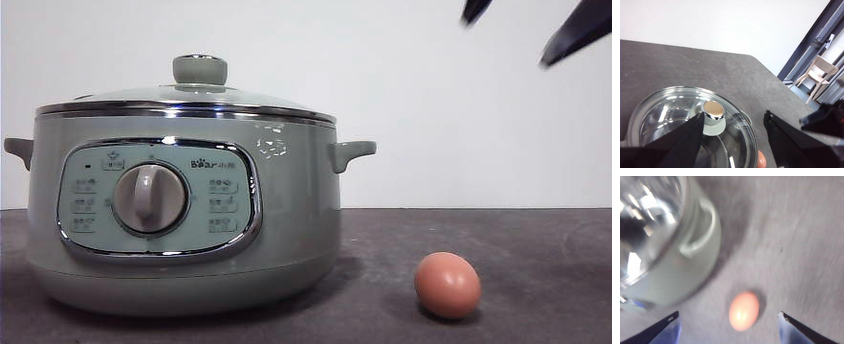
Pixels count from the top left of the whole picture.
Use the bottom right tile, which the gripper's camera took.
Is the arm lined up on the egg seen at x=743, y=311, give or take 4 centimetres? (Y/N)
N
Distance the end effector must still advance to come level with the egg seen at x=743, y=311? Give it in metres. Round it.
Roughly 0.13 metres
